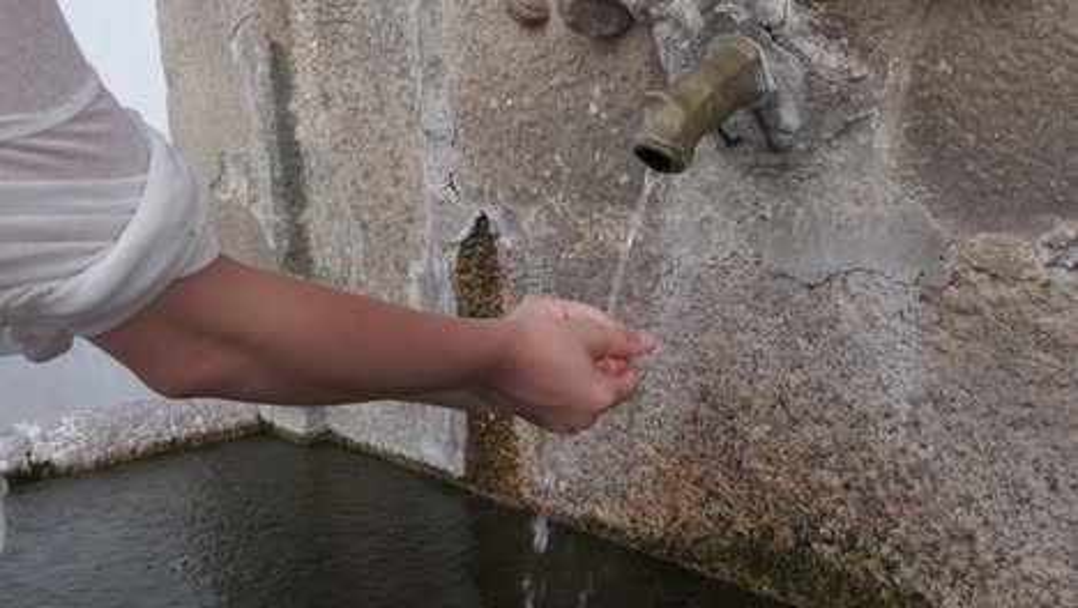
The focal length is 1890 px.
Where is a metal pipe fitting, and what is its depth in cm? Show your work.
Position in the image: (701, 104)
Edge pixels: (639, 157), (758, 51)
Size in the image = √((758 − 639)² + (157 − 51)²) = 159 px
Actual size ≈ 11.0 cm
Depth = focal length × actual size ÷ size in the image = 1890 × 11.0 ÷ 159 = 130.8 cm
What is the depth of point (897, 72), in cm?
132.3
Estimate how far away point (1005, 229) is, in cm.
127.8
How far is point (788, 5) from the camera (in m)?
1.341
